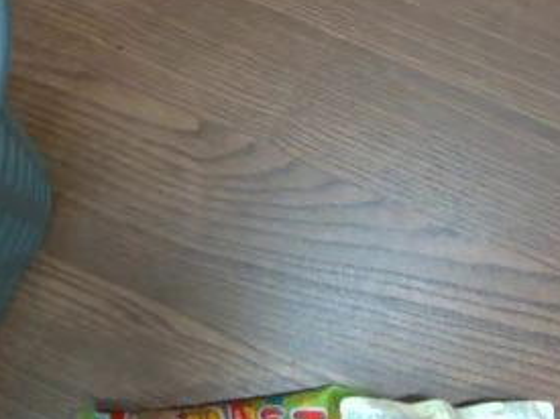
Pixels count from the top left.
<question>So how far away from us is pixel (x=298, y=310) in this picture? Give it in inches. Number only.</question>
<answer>17.1</answer>
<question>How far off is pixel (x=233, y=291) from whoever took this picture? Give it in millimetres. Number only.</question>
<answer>433</answer>
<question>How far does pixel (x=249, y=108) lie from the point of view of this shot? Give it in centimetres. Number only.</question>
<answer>44.8</answer>
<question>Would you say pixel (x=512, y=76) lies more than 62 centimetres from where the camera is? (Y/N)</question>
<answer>N.</answer>
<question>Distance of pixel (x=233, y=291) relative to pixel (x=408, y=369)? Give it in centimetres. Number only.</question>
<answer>12.6</answer>
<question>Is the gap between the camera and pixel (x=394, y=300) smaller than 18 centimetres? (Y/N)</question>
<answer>N.</answer>
